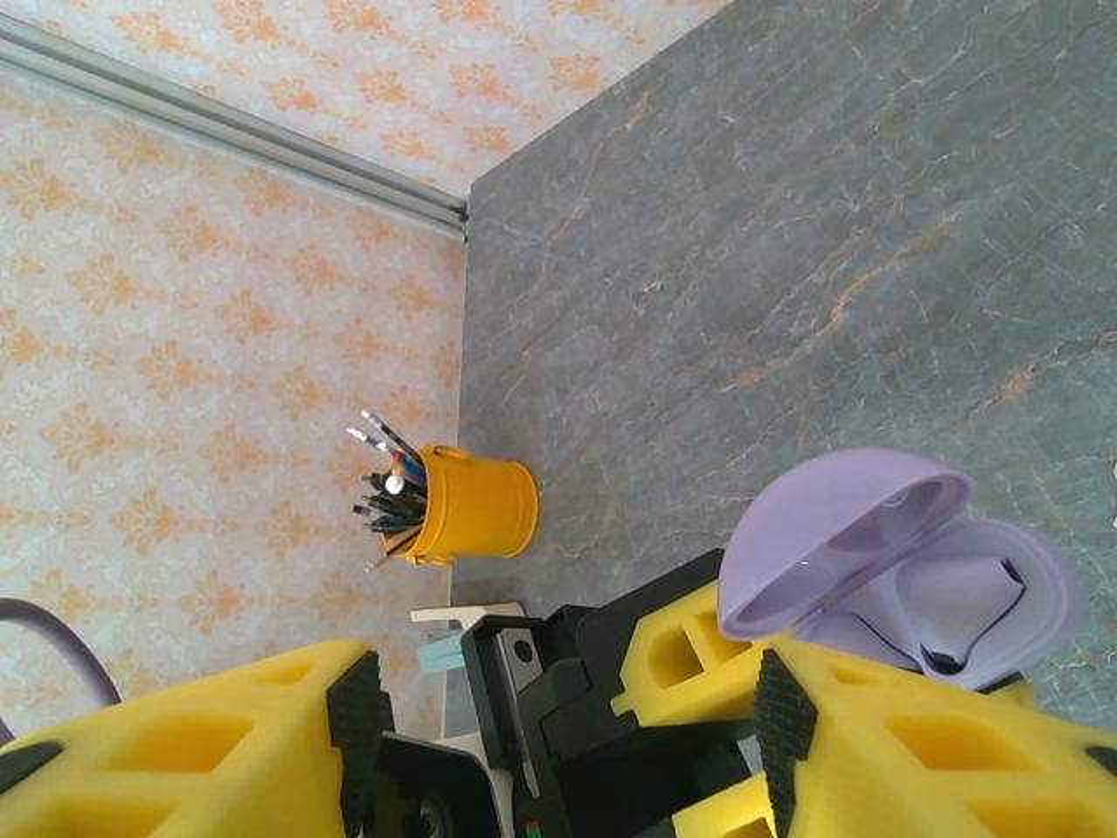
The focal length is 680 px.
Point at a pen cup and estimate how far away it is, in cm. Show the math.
Position in the image: (482, 501)
Edges: (469, 554), (483, 459)
Span in pixels = √((483 - 469)² + (554 - 459)²) = 96 px
Real span ≈ 8.5 cm
Depth = focal length × real span / span in pixels = 680 × 8.5 / 96 = 60.2 cm
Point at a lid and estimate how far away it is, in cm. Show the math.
Position in the image: (835, 519)
Edges: (719, 592), (934, 459)
Span in pixels = √((934 - 719)² + (592 - 459)²) = 253 px
Real span ≈ 4.0 cm
Depth = focal length × real span / span in pixels = 680 × 4.0 / 253 = 10.8 cm
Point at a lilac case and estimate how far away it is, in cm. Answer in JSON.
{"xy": [850, 554], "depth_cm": 11.2}
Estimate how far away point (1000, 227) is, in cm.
36.7
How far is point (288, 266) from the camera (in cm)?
74.2
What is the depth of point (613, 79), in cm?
63.9
